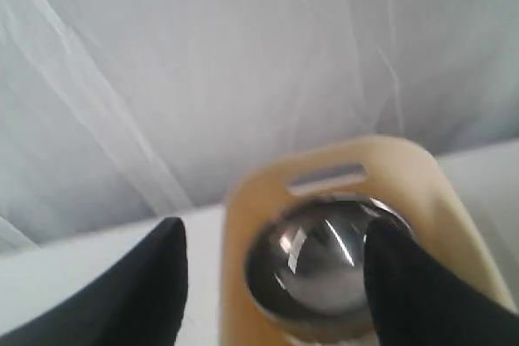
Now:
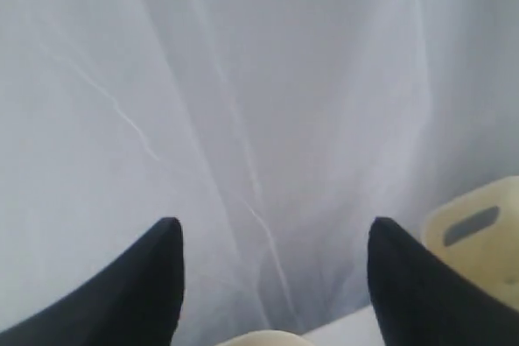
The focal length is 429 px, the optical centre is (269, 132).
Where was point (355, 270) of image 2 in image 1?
[475, 121]
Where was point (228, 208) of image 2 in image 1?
[356, 45]
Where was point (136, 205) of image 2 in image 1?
[274, 36]
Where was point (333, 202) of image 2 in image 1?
[463, 48]
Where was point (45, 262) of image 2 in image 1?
[201, 81]
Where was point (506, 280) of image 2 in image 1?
out of view
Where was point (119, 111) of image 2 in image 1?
out of view
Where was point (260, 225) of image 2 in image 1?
[384, 66]
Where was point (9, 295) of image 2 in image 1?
[175, 106]
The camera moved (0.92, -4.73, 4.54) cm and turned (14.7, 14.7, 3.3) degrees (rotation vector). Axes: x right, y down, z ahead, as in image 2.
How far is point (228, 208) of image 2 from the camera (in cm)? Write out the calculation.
Same point in image 1: (356, 45)
Lens distortion: small
With the camera's turn undone = (356, 45) rotated by (-14.7, -14.7, -3.3) degrees = (242, 156)
Shift in y = 156 − 208 = -52 px
Pixels from centre = 156 − 132 = 24 px
Depth = (focal length × move down − pixels from centre × move ahead) / shift = (429 × (-4.73) − 24 × 4.54) / (-52) = (-2029.17 − 108.96) / (-52) = -2138.13 / (-52) = 41.1 cm
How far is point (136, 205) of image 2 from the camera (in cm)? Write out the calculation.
Same point in image 1: (274, 36)
Lens distortion: small
With the camera's turn undone = (274, 36) rotated by (-14.7, -14.7, -3.3) degrees = (160, 150)
Shift in y = 150 − 205 = -55 px
Pixels from centre = 150 − 132 = 18 px
Depth = (focal length × move down − pixels from centre × move ahead) / shift = (429 × (-4.73) − 18 × 4.54) / (-55) = (-2029.17 − 81.72) / (-55) = -2110.89 / (-55) = 38.4 cm
